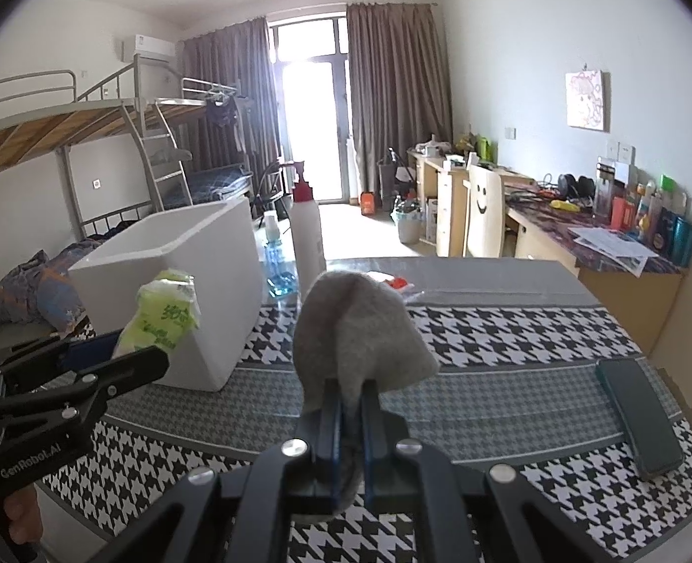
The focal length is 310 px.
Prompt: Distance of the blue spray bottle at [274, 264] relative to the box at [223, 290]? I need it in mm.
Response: 138 millimetres.

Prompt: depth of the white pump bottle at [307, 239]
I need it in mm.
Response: 376 millimetres.

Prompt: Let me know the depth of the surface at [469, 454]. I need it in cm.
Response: 20.8 centimetres.

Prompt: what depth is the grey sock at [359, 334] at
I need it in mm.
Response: 117 millimetres.

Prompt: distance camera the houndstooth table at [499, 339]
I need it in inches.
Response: 13.2 inches.

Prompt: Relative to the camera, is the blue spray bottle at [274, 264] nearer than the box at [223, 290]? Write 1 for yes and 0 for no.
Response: 0

